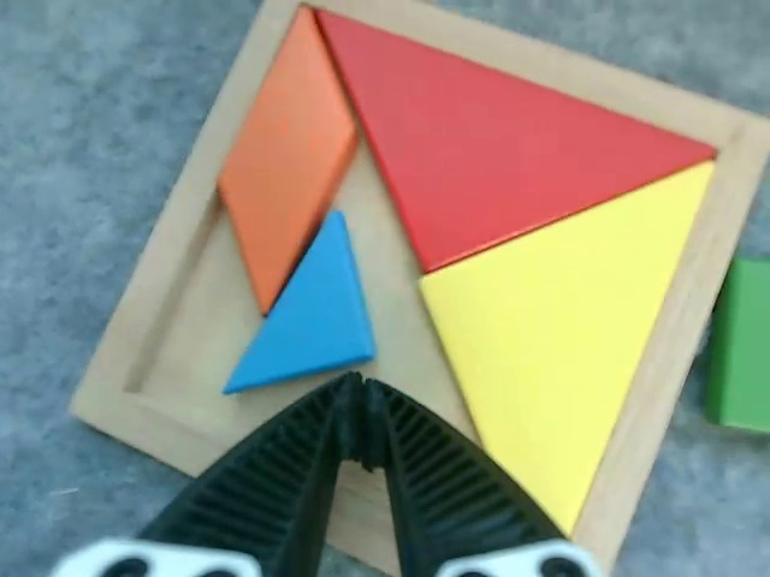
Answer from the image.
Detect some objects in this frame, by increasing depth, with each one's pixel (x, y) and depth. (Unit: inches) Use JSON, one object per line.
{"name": "green block", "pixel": [739, 380], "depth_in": 4.4}
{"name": "yellow triangle block", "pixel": [544, 333], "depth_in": 4.6}
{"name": "blue triangle block", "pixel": [319, 321], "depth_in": 4.7}
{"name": "red triangle block", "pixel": [472, 158], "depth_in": 4.8}
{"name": "orange parallelogram block", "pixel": [279, 178], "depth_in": 4.9}
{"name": "wooden puzzle tray", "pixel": [187, 313], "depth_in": 5.1}

